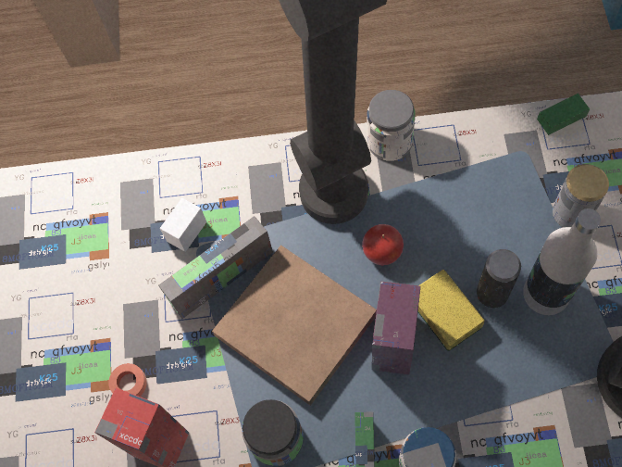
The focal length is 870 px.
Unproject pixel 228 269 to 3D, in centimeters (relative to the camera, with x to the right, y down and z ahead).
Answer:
(-13.4, 5.8, 140.7)

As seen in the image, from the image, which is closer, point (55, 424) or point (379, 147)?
point (55, 424)

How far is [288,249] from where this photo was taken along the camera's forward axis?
1478mm

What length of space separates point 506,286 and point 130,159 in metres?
0.704

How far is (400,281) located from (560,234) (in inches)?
12.21

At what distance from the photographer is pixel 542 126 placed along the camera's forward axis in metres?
1.538

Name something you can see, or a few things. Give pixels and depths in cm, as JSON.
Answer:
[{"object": "box", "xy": [395, 327], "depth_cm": 126.1}, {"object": "can", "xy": [579, 193], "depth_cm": 135.3}]

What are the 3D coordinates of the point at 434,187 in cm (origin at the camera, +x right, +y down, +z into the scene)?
(21.5, -8.0, 150.7)

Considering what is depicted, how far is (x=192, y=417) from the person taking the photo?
1.378 metres

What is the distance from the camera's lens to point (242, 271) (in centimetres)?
145.4

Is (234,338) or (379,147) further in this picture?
(379,147)

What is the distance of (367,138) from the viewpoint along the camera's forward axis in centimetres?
151.7

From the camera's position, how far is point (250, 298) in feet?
4.647

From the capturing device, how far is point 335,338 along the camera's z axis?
1.381 metres

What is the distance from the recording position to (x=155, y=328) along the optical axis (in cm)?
144.0

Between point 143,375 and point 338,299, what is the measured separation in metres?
0.335

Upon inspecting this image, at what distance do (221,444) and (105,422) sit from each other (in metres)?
0.246

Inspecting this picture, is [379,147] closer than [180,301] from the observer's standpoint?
No
